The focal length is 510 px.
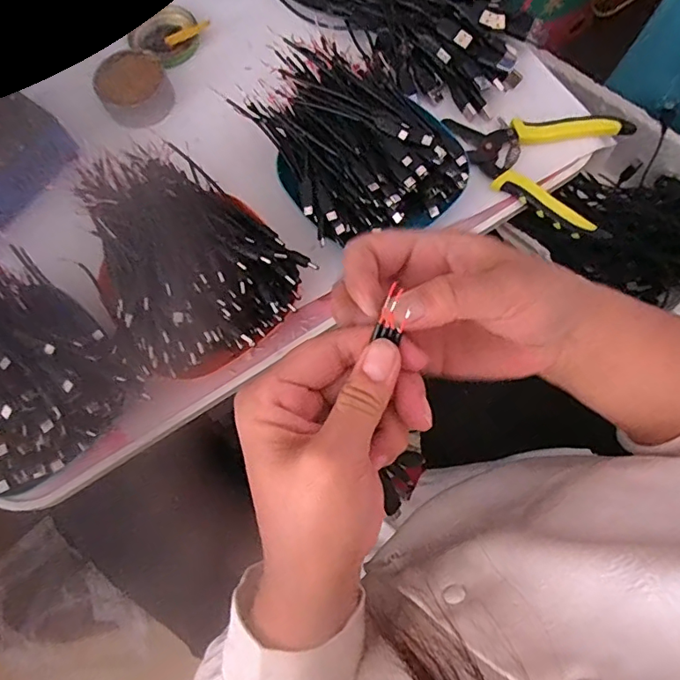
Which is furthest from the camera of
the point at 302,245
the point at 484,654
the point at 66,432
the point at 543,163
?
the point at 543,163

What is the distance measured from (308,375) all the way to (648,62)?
73.1 cm

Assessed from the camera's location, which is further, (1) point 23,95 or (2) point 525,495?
(1) point 23,95

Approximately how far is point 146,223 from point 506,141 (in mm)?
308

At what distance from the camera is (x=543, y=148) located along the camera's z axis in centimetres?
44.2

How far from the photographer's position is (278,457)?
207mm

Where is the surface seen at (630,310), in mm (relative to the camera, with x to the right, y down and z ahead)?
(157, -16, 276)

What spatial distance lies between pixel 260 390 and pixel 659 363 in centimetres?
21.8

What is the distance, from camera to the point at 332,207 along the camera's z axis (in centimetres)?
37.9

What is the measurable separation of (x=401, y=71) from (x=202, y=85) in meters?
0.187

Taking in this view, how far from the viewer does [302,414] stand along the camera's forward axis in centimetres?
21.7

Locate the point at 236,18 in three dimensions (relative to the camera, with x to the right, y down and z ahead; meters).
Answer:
(-0.100, -0.311, 0.493)

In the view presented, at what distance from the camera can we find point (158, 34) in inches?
19.38

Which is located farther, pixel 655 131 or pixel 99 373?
pixel 655 131

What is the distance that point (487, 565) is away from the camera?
249 millimetres

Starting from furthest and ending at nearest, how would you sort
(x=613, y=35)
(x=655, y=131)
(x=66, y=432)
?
(x=613, y=35) > (x=655, y=131) > (x=66, y=432)

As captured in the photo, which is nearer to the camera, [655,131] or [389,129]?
[389,129]

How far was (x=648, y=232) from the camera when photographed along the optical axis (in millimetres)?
649

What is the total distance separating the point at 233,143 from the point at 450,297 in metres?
0.319

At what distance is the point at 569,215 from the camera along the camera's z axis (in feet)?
1.364

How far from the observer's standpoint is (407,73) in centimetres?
46.1

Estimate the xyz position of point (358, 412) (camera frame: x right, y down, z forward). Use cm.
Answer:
(0.8, 3.0, 20.9)

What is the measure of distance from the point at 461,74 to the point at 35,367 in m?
0.416
